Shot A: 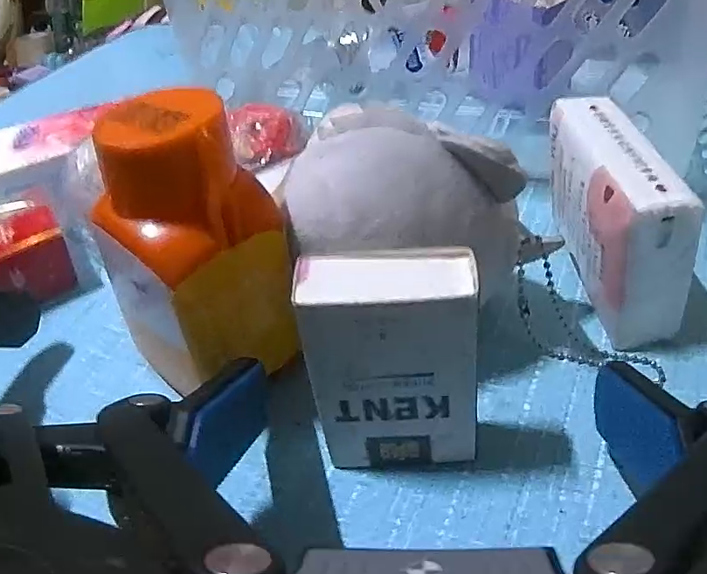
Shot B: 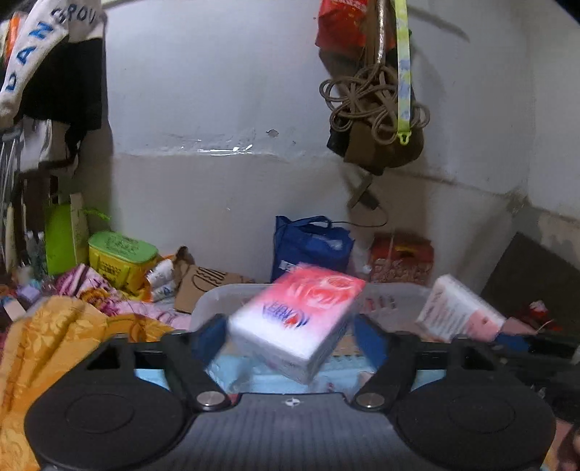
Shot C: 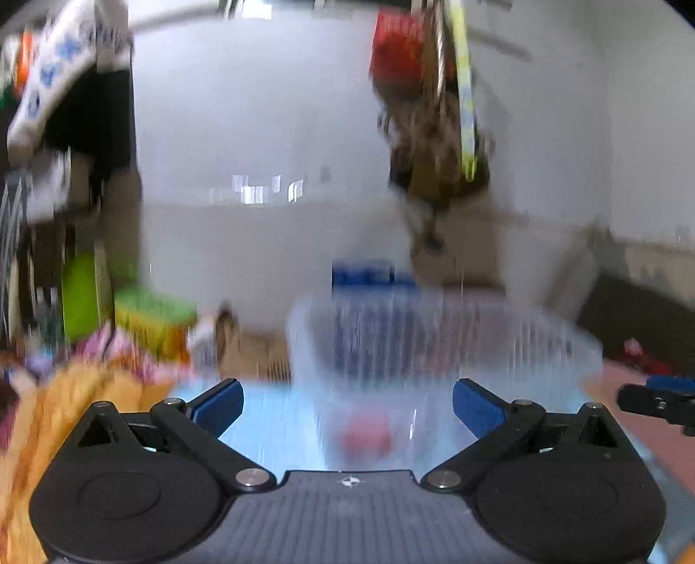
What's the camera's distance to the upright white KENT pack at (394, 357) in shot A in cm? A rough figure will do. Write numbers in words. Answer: Thirteen centimetres.
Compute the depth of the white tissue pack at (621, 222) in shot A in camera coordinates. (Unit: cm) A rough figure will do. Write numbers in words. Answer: Fifteen centimetres.
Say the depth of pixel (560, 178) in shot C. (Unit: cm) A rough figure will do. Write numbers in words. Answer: Ninety-two centimetres.
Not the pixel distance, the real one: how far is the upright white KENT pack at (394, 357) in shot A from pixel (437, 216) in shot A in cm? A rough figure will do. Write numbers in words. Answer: Four centimetres.
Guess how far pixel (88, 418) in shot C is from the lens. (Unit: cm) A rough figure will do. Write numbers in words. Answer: Seven centimetres.
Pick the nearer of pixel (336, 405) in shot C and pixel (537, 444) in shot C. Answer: Pixel (537, 444) in shot C.
